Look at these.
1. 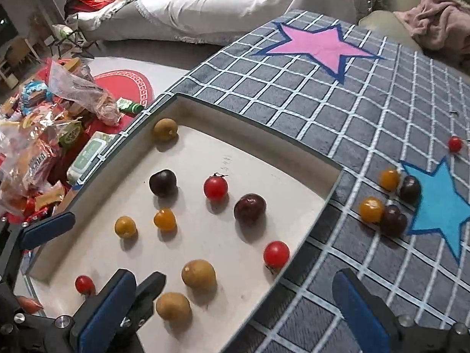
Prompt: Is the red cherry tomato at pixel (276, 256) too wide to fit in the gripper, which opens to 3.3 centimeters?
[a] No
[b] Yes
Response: [a] No

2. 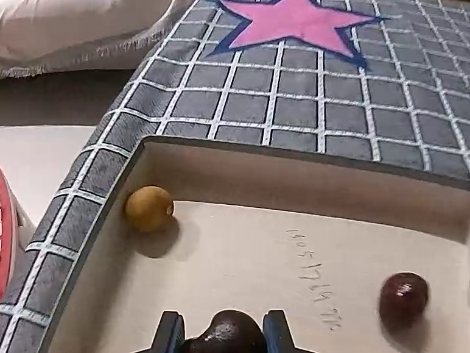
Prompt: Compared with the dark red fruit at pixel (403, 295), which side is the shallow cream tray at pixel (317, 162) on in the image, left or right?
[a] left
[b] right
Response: [a] left

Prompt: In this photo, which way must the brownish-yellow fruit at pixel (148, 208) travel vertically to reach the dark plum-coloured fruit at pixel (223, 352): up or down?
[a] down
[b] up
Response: [a] down

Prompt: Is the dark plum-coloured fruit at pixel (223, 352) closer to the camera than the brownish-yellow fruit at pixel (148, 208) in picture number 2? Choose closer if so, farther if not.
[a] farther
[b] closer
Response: [b] closer

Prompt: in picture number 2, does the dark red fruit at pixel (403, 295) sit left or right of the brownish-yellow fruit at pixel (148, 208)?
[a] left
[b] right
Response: [b] right

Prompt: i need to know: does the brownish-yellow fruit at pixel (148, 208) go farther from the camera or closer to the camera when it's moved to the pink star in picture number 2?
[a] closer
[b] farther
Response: [b] farther

